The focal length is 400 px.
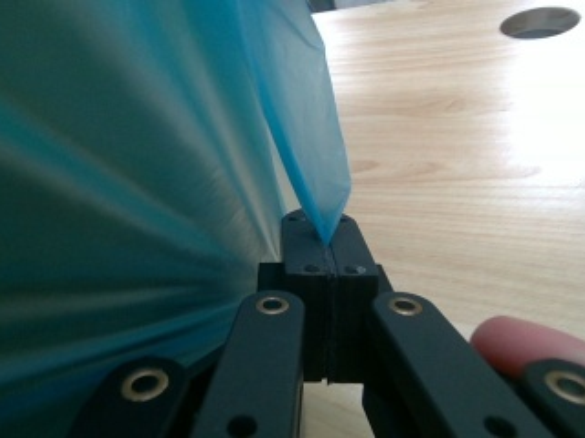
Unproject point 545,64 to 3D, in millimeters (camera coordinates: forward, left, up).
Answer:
(259, -164, 100)

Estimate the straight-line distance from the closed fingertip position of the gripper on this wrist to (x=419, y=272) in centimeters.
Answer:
8.8

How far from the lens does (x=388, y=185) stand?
0.225m

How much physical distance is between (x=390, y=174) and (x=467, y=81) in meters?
0.101

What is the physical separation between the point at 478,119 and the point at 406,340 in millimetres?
217

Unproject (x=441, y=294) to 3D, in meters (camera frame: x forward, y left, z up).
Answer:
(0.171, -0.064, -0.032)

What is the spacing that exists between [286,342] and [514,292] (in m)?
0.136

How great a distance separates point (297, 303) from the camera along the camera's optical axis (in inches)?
2.87

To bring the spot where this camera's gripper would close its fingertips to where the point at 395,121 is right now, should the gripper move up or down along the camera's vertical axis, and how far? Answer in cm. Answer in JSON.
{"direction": "up", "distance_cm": 7.1}

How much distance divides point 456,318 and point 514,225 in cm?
5.6

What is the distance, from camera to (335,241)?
0.315 ft

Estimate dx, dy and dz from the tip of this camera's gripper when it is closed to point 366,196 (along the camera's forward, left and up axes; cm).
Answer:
(11.2, -3.6, 1.9)

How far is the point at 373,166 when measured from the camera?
0.786 feet

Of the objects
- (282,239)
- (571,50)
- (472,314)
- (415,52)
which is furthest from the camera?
(415,52)

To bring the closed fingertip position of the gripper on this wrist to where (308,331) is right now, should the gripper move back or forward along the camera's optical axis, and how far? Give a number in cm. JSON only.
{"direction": "back", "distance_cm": 3.1}

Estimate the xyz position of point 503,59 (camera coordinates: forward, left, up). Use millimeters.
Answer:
(277, -146, 111)

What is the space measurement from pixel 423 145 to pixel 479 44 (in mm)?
121

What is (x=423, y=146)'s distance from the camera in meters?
0.239

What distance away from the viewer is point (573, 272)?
6.38 inches

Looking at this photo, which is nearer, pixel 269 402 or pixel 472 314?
pixel 269 402

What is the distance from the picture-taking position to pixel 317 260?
0.087m

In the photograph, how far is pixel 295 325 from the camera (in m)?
0.067

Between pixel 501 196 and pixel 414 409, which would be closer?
pixel 414 409

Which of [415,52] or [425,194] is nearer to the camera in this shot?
[425,194]

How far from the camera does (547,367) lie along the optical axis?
5.8 cm

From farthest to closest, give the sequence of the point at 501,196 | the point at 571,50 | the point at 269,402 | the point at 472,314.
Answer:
the point at 571,50 → the point at 501,196 → the point at 472,314 → the point at 269,402

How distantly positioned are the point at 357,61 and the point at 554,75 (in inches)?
5.72
